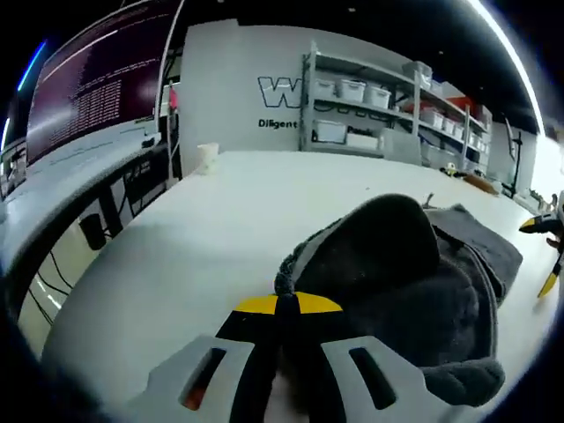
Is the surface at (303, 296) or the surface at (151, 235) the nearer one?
the surface at (303, 296)
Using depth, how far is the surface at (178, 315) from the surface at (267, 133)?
around 2.62 metres
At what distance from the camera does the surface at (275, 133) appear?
around 2.47 metres
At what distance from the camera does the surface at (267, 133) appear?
around 2.46 metres
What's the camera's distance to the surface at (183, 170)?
around 2.36 metres
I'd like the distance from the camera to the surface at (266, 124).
around 2.40 metres
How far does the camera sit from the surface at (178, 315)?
around 0.12 metres
